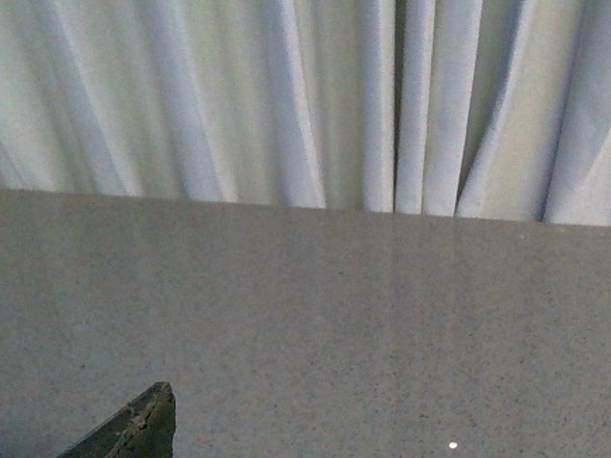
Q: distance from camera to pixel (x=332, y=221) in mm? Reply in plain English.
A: The estimated depth of pixel (x=332, y=221) from the camera is 682 millimeters.
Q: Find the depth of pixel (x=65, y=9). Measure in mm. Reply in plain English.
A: In camera coordinates, pixel (x=65, y=9) has a depth of 683 millimeters.
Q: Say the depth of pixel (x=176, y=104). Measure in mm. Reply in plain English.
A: The distance from the camera to pixel (x=176, y=104) is 713 millimeters.
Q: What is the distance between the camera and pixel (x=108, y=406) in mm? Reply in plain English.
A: The range from the camera to pixel (x=108, y=406) is 432 millimeters.
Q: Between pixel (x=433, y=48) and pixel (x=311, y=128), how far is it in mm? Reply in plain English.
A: The segment joining pixel (x=311, y=128) and pixel (x=433, y=48) has a length of 172 millimeters.
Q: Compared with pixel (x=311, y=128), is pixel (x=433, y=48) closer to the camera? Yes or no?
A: Yes.
